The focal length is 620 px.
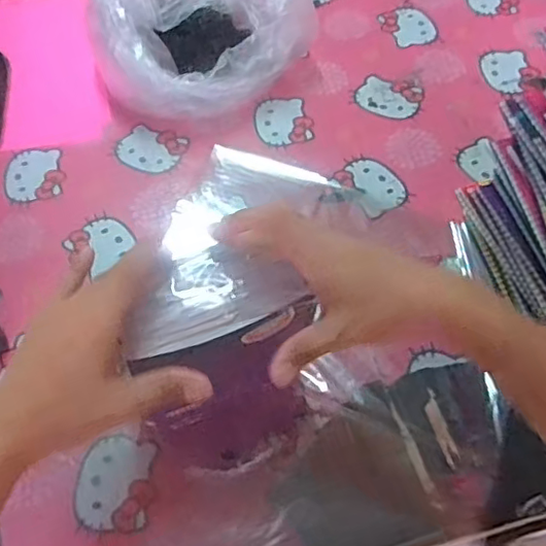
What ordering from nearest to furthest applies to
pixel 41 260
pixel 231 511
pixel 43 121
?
pixel 231 511
pixel 41 260
pixel 43 121

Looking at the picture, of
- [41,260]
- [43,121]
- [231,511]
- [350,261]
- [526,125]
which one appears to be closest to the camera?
[350,261]

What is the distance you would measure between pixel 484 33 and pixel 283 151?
0.36 metres

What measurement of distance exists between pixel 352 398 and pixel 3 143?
0.53 metres

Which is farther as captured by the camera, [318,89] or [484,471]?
[318,89]

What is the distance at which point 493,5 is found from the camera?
902 millimetres

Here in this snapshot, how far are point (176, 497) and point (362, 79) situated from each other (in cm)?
56.8

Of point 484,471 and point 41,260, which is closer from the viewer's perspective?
point 484,471

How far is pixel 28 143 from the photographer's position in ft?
2.49

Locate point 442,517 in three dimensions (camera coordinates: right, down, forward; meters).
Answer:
(0.148, 0.214, 0.603)

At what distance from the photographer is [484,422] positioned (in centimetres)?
62.3

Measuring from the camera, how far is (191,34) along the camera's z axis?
817 millimetres

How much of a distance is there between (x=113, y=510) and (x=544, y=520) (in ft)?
1.25

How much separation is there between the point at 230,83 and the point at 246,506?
47.1 cm

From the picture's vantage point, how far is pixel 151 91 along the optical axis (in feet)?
2.39

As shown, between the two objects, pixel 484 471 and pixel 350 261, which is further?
pixel 484 471

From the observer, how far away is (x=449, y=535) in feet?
1.97

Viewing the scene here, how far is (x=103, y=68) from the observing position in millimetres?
771

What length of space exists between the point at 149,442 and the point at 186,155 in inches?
13.56

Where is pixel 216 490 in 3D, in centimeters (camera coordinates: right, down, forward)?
(-5.4, 19.6, 59.7)

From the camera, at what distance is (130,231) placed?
711 millimetres

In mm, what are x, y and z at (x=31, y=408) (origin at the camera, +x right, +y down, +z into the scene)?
(-144, 79, 367)

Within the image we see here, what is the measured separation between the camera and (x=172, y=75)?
2.343ft
